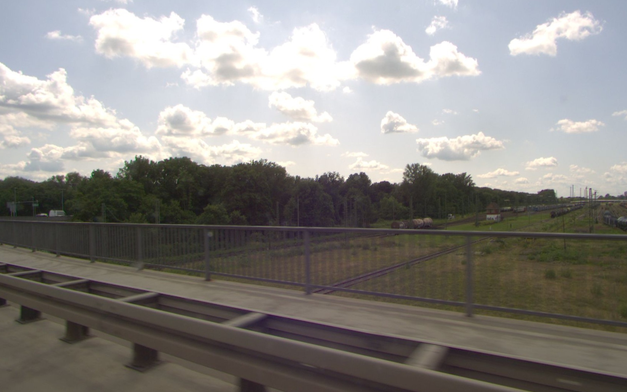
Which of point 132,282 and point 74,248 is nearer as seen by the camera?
point 132,282

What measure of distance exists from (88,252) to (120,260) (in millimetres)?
1742

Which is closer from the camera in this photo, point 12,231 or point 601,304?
point 12,231

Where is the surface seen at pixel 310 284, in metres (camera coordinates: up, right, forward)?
(-10.65, -0.36, 46.33)

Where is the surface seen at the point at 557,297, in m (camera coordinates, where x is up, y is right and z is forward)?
(-9.96, 24.98, 37.08)

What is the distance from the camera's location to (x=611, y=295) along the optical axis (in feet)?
125

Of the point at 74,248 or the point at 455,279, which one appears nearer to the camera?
the point at 74,248

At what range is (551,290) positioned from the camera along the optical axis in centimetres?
4021

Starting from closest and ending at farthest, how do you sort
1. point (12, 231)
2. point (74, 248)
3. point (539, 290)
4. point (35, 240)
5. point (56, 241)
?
point (74, 248) → point (56, 241) → point (35, 240) → point (12, 231) → point (539, 290)

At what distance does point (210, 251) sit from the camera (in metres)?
7.04

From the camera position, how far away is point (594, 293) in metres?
38.3

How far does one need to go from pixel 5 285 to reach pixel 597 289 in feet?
167

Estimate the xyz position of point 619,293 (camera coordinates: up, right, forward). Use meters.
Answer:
(-9.87, 32.41, 38.28)

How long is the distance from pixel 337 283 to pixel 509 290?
20.2 m

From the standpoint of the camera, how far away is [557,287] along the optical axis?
41.8 meters

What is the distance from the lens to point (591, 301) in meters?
35.6

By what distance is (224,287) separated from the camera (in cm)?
4567

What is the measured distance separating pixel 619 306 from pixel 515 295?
8726 millimetres

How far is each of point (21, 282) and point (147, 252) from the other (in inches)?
159

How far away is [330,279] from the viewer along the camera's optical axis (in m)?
49.7

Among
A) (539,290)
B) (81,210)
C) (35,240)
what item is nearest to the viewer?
(35,240)

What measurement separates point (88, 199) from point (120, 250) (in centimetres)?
8354

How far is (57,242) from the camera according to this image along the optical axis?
451 inches
